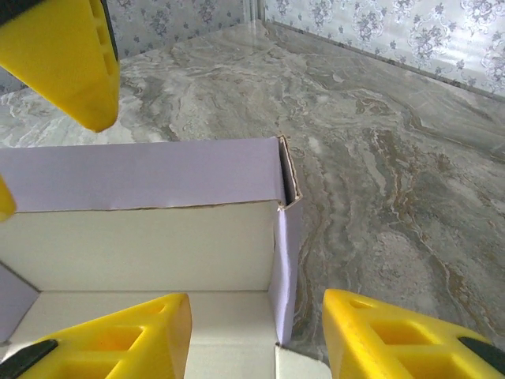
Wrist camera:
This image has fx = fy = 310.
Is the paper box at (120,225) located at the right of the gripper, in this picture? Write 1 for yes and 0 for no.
0
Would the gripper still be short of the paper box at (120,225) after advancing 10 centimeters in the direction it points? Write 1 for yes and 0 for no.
0
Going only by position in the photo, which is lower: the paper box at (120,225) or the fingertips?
the fingertips
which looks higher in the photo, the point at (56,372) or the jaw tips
the jaw tips
